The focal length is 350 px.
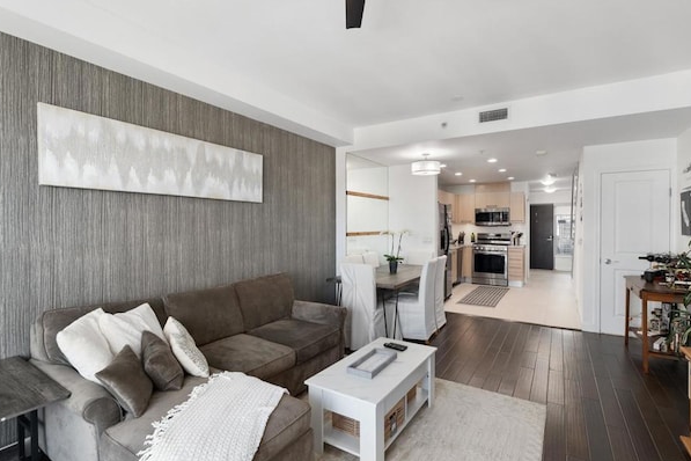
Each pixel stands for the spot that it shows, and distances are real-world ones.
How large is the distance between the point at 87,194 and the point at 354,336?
9.18 feet

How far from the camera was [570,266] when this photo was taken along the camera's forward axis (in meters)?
9.71

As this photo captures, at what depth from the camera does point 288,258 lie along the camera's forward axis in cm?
403

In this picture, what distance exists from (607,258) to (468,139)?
2378 mm

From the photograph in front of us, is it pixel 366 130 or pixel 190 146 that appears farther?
pixel 366 130

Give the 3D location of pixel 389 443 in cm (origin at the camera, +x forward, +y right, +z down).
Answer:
(211, 27, 129)

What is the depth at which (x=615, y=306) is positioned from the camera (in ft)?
14.1

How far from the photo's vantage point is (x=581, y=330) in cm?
444

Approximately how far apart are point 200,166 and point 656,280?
457cm

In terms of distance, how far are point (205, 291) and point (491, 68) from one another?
3.03 meters

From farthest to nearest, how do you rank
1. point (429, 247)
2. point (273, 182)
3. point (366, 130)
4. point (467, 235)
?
point (467, 235), point (429, 247), point (366, 130), point (273, 182)

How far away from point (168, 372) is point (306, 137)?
3115 mm

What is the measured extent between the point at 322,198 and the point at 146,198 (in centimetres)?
223

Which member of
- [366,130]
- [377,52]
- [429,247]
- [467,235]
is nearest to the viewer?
[377,52]

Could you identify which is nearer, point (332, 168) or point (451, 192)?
point (332, 168)

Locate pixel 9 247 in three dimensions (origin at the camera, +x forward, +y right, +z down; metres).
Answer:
(2.06, -1.95, 0.10)

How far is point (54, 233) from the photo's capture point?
2243mm

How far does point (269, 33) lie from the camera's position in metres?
2.43

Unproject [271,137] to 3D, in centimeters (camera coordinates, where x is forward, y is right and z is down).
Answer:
(384, -81, -103)

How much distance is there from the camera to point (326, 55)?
8.97 feet

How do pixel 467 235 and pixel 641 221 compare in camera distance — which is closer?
pixel 641 221

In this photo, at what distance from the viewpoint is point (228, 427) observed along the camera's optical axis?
155cm

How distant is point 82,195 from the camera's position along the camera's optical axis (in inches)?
93.3
